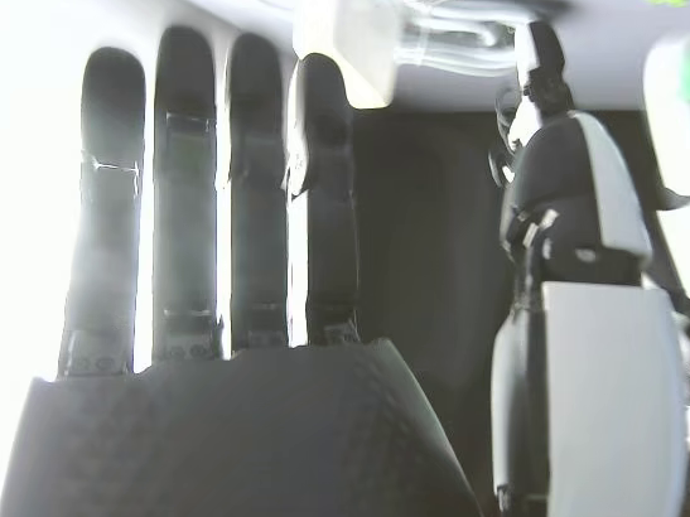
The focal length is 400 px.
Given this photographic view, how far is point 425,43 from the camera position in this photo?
13.95 inches

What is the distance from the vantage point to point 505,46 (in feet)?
1.180

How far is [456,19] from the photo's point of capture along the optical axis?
0.332 meters

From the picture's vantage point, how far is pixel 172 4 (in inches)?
15.05

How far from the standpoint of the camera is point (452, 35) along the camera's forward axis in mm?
355

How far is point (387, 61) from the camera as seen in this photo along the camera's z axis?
27.9 centimetres
